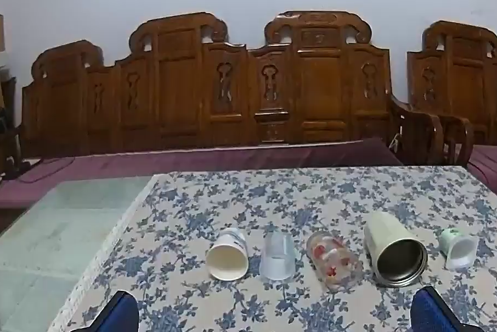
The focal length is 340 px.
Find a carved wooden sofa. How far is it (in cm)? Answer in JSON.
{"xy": [220, 98], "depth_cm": 158.9}
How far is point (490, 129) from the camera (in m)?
1.55
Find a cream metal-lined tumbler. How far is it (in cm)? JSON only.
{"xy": [393, 250], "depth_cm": 51.7}
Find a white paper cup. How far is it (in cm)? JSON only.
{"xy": [227, 255], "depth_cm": 54.7}
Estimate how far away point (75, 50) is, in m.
1.53
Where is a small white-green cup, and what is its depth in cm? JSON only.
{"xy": [457, 247], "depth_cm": 53.7}
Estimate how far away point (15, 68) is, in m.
1.57
